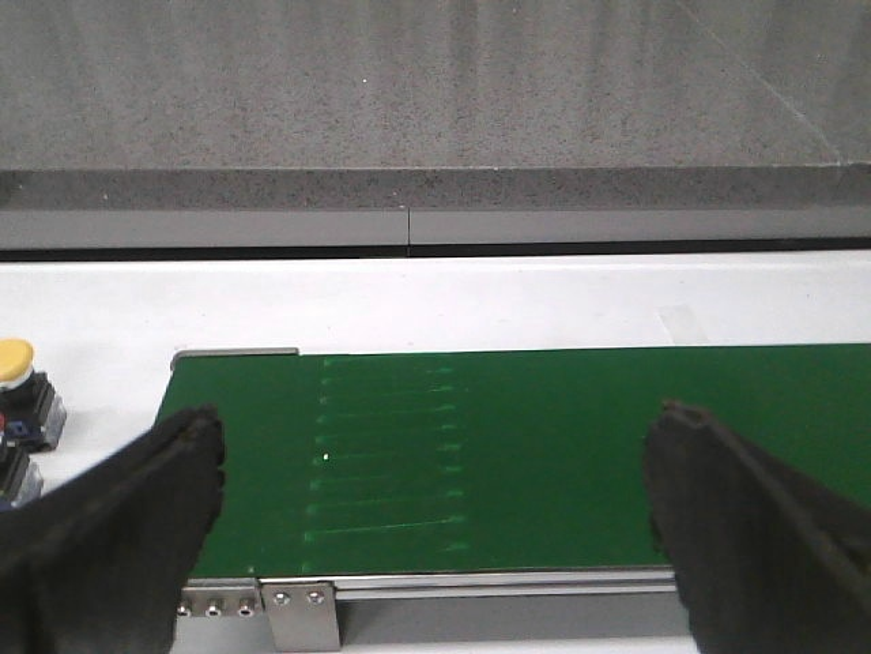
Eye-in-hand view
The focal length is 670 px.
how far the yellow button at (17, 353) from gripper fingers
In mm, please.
Roughly 397 millimetres.

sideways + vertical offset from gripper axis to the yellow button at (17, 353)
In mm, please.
Left by 255 millimetres / down by 106 millimetres.

